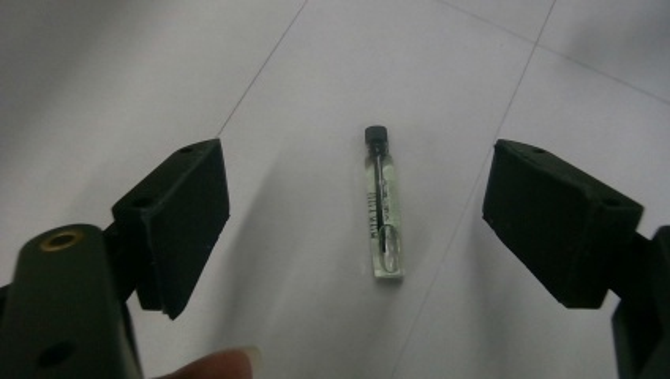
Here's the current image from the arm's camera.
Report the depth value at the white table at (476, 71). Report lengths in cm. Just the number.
13.4
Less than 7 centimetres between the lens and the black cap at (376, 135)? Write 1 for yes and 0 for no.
0
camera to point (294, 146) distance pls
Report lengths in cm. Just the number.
12.4
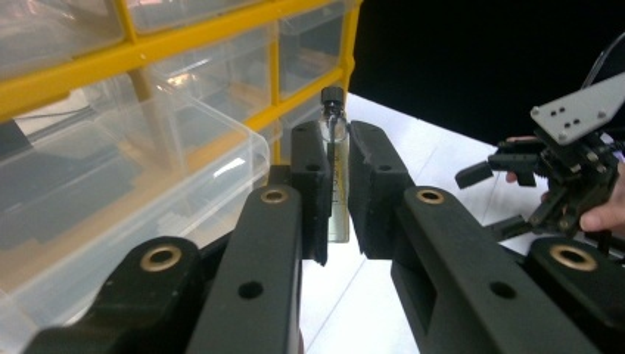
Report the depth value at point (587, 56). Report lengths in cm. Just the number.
76.1
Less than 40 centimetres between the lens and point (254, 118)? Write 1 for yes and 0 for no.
1
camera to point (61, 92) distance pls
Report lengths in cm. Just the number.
15.4
